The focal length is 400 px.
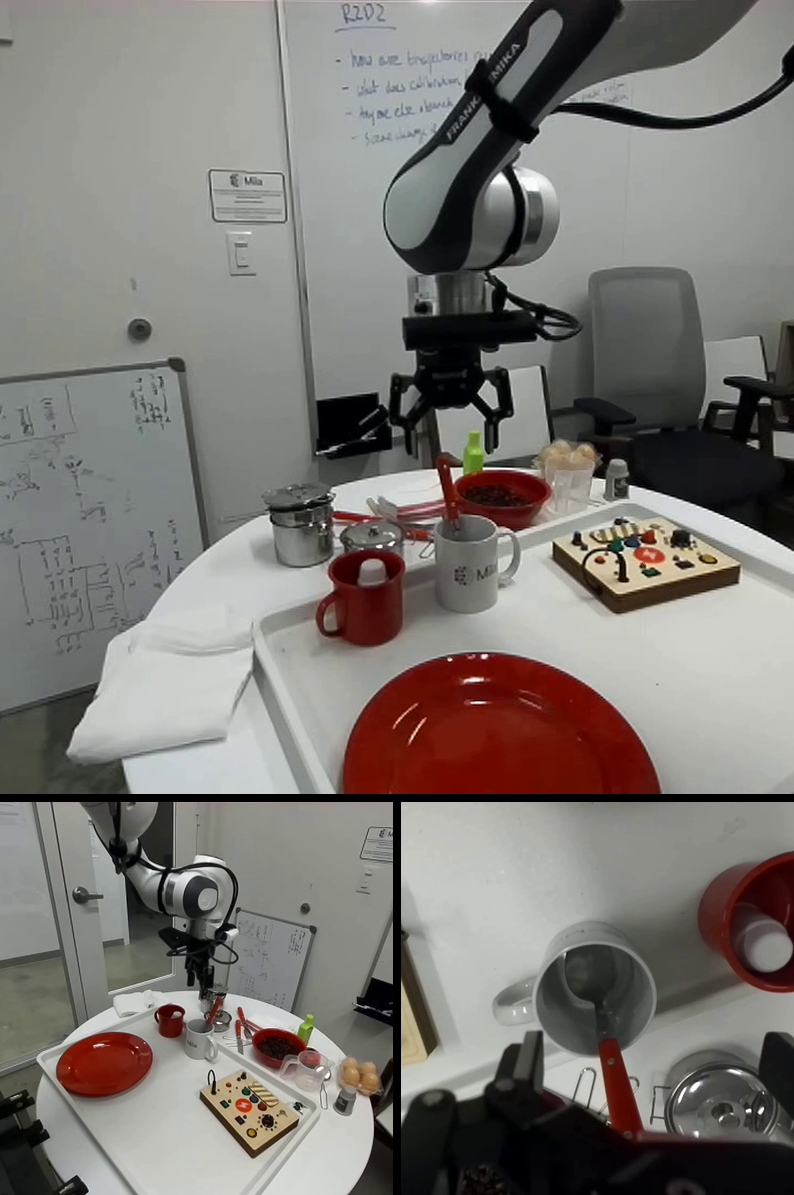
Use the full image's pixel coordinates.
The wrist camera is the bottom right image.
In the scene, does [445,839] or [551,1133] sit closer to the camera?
[551,1133]

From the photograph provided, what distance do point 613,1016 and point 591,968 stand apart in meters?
0.054

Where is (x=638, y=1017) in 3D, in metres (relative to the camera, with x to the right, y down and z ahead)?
(0.028, 0.013, 0.276)

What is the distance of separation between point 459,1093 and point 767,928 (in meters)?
0.290

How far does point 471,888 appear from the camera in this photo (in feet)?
1.089

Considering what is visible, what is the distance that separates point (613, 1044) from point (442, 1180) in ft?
0.592

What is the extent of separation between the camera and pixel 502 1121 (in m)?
0.109

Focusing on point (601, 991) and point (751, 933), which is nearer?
point (751, 933)

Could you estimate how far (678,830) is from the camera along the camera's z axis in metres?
0.325

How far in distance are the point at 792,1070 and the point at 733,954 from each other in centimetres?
14.6

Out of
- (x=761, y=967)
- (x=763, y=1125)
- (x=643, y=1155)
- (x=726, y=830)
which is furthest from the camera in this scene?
(x=763, y=1125)

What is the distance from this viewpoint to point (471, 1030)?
367mm

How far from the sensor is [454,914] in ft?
1.107

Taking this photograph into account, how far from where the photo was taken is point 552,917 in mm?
340

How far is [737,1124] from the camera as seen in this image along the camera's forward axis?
348 mm

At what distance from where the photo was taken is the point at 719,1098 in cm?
34.6

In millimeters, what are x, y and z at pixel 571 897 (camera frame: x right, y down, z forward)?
(-23, -86, 336)
